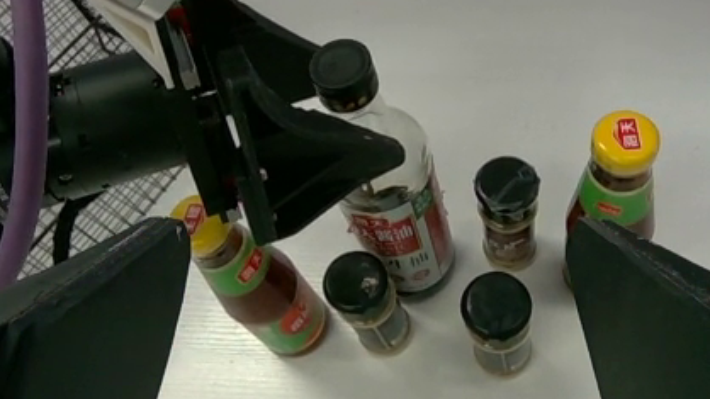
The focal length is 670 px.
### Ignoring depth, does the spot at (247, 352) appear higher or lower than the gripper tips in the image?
The spot at (247, 352) is lower in the image.

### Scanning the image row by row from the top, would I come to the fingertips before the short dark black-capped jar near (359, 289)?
Yes.

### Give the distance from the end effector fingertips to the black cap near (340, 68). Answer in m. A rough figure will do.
About 0.18 metres straight-line.

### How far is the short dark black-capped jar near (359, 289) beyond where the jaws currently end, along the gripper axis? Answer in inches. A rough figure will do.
I'd say 5 inches.

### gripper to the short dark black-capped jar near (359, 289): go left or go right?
Hmm, left.

